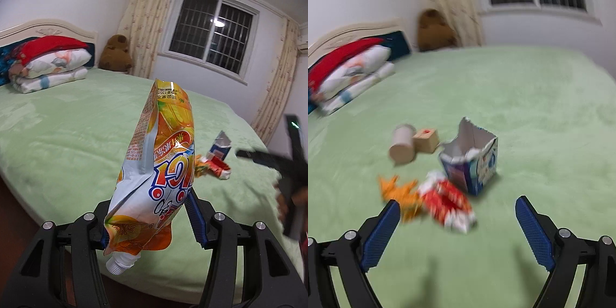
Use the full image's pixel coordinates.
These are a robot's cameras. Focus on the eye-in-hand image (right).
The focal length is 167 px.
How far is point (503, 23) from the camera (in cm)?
151.2
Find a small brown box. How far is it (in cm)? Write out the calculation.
Location: (426, 139)
Edges: (413, 141), (439, 141)
Size in pixels = 439 - 413 = 26 px
Physical size ≈ 4.9 cm
Distance from the camera = focal length × physical size / size in pixels = 167 × 4.9 / 26 = 31.5 cm
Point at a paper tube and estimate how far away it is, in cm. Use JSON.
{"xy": [402, 145], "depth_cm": 28.0}
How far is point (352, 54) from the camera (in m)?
0.85
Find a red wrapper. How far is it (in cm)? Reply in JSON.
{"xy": [448, 201], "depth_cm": 19.9}
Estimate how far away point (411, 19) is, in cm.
163.4
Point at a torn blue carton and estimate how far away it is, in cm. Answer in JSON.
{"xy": [472, 158], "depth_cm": 17.8}
